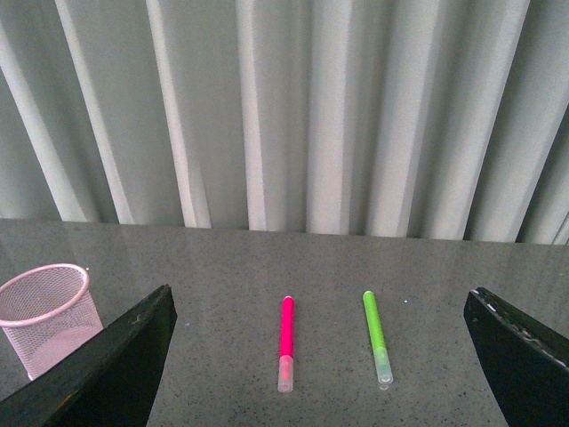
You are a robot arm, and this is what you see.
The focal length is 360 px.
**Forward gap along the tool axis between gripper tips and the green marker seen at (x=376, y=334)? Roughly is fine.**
22 centimetres.

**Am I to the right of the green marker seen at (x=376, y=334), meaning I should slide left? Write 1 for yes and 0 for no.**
0

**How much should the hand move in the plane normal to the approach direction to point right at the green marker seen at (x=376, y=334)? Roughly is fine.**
Right: 10 centimetres; down: 26 centimetres.

